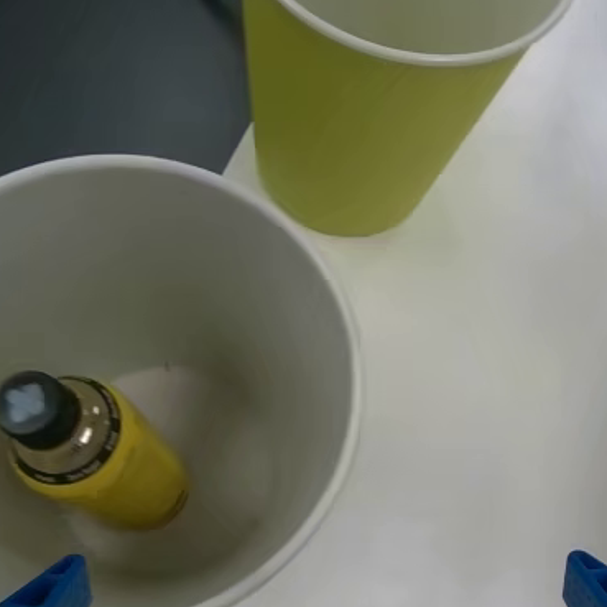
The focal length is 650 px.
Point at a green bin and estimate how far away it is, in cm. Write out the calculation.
Pixel: (357, 137)
Opposite edges: (245, 47), (530, 47)
Apparent size = 530 - 245 = 285 px
Real size ≈ 17.9 cm
Distance = focal length × real size / apparent size = 650 × 17.9 / 285 = 40.8 cm
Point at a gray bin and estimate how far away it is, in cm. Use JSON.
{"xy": [260, 313], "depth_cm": 37.4}
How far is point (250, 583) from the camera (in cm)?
24.8
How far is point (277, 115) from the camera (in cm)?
44.4
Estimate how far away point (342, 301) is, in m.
0.290
